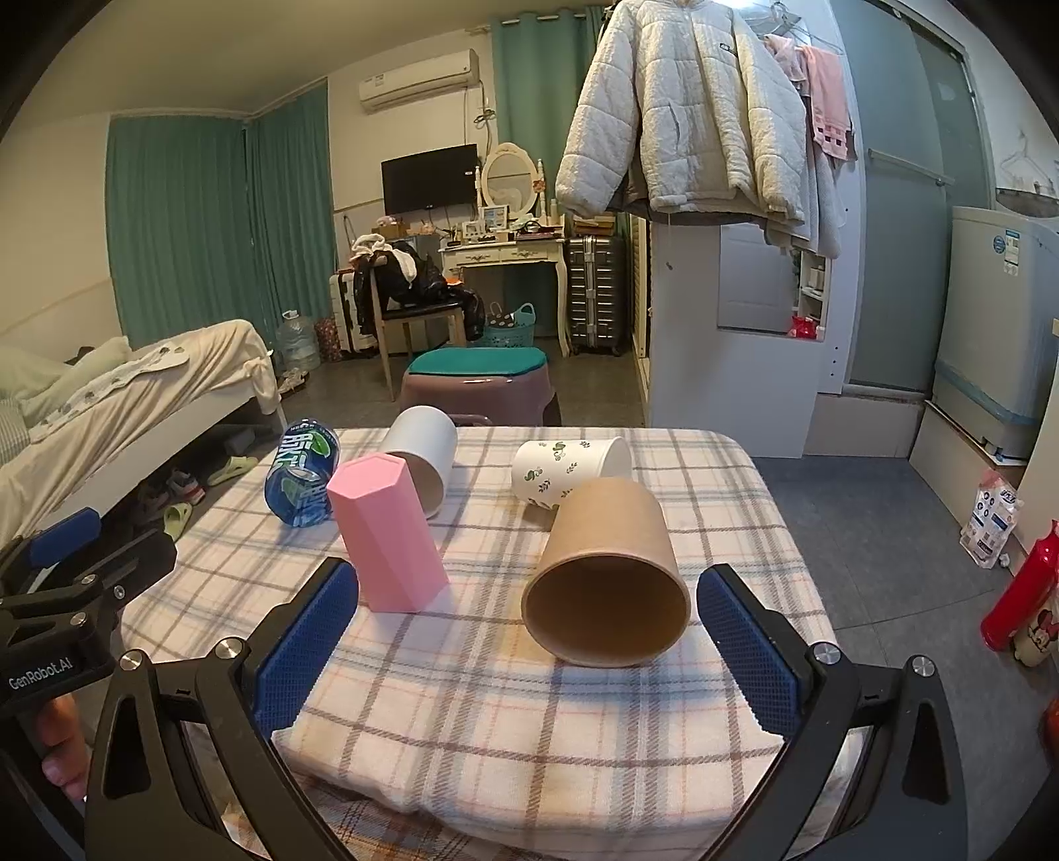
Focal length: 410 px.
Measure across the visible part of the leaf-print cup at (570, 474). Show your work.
Actual size ~ 9.7 cm
Endpoints: (511, 477), (631, 471)
Size in the image = sqrt((631 - 511)**2 + (477 - 471)**2) = 120 px
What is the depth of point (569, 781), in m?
0.148
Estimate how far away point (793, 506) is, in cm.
105.7
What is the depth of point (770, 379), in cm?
115.4
